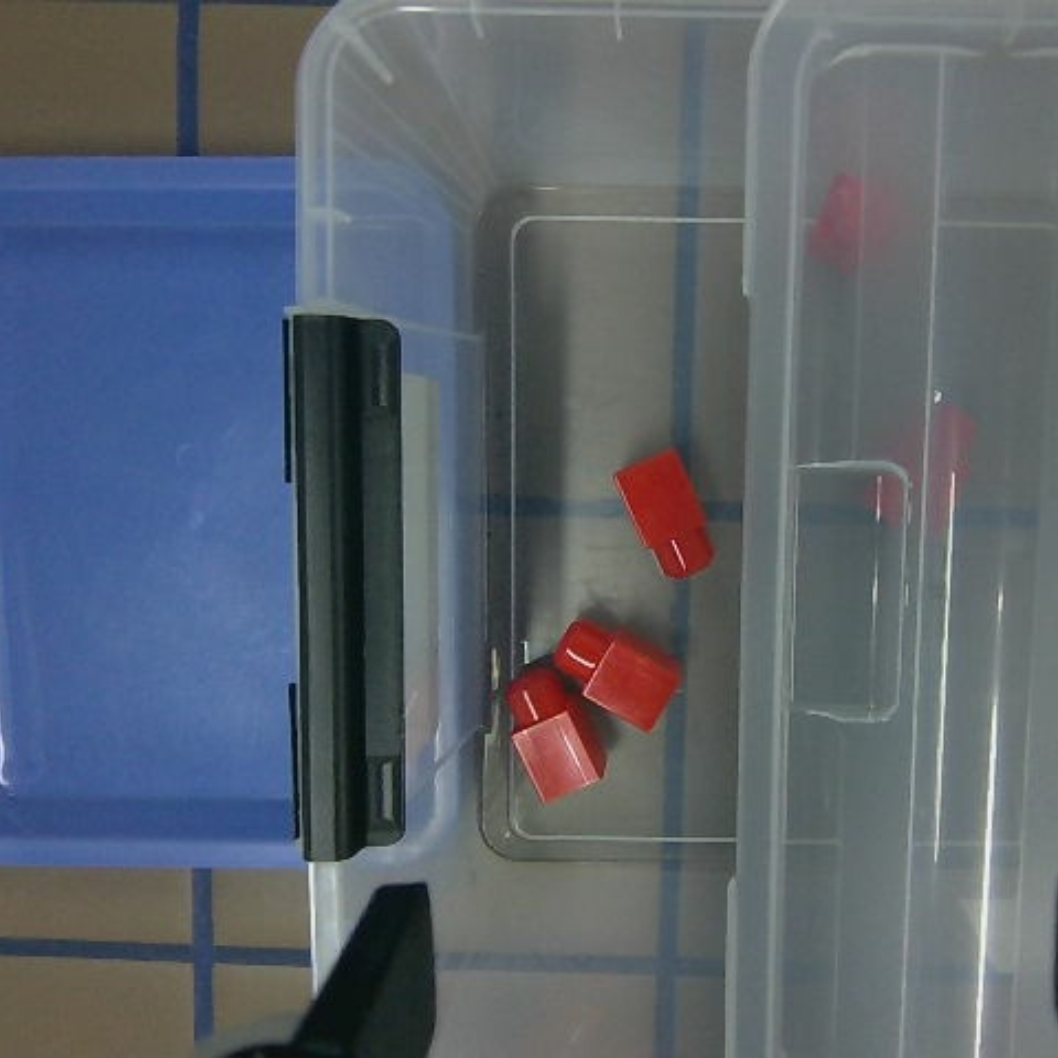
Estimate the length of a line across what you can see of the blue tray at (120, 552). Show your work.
Actual span: about 32.6 cm
Edge pixels: (123, 159), (123, 862)
Apparent span = 862 - 159 = 703 px
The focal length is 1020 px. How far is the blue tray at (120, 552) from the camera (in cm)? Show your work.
Distance = focal length * actual span / apparent span = 1020 * 32.6 / 703 = 47.3 cm
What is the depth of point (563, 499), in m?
0.49
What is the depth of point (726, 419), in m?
0.49
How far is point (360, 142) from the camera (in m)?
0.33
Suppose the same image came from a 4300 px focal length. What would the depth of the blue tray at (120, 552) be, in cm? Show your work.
Distance = focal length * actual span / apparent span = 4300 * 32.6 / 703 = 199.4 cm
